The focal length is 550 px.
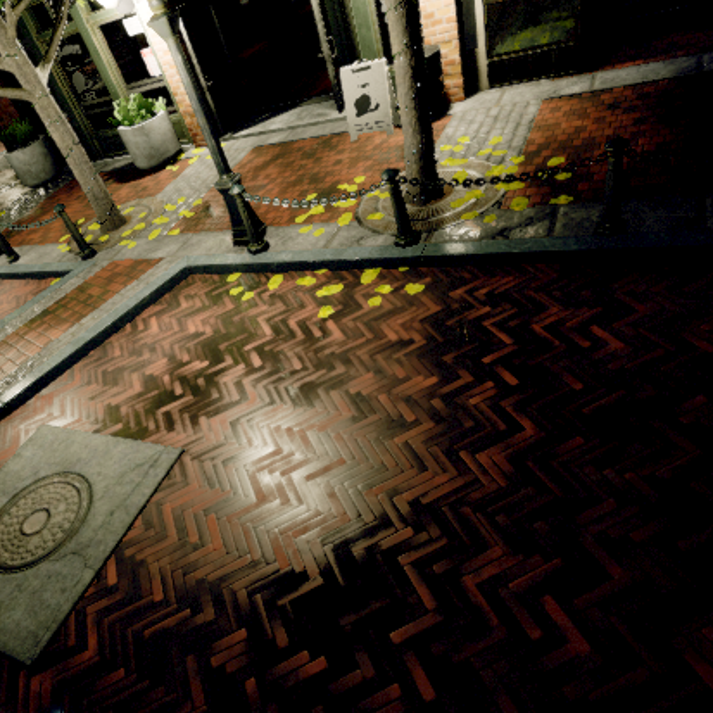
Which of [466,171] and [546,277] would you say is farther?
[466,171]

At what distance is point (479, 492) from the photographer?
12.7 feet

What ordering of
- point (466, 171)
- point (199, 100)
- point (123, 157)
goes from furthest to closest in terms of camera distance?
point (123, 157)
point (466, 171)
point (199, 100)

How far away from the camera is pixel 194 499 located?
4.39 metres

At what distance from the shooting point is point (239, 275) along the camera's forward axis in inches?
284

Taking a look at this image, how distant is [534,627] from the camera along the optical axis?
309 cm

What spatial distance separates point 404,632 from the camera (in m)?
3.20

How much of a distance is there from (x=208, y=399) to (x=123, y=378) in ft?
4.42

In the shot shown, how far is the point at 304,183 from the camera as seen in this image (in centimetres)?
865

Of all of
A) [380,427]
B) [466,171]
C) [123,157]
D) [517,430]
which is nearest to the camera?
[517,430]

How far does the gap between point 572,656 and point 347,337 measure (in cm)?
346

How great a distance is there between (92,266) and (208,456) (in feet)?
16.7

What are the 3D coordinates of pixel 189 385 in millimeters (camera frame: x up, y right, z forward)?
(-317, -1764, 5638)

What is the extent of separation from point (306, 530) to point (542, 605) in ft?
5.33

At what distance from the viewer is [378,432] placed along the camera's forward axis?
14.8ft

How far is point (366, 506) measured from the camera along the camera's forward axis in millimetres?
3973

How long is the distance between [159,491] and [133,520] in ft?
1.08

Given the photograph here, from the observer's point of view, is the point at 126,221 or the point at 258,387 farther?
the point at 126,221

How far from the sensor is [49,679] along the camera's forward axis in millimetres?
3414

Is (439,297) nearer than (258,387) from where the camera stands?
No

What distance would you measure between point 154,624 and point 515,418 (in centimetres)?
304

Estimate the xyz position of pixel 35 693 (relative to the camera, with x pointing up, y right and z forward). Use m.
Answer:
(-2.29, -2.19, 3.36)

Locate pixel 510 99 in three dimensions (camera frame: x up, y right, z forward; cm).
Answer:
(377, 223, 894)
